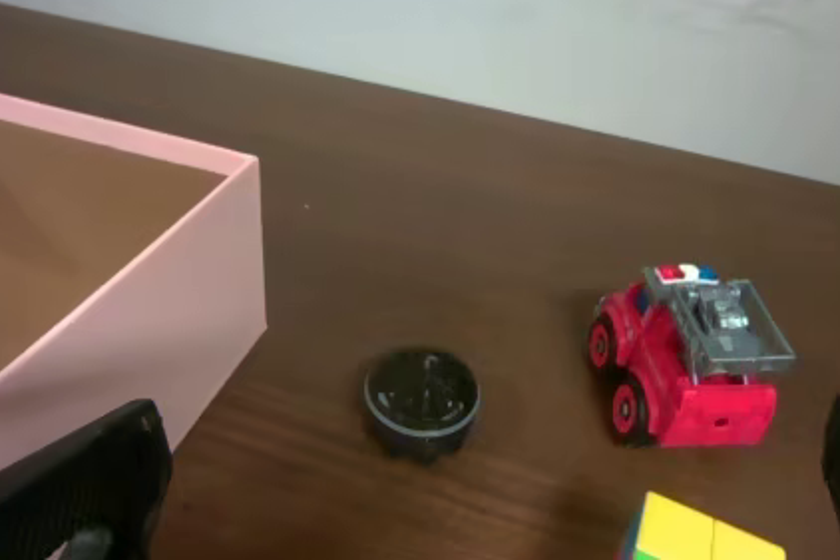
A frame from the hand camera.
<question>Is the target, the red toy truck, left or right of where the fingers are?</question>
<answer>right</answer>
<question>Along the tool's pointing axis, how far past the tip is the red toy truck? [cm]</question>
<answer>~15.3cm</answer>
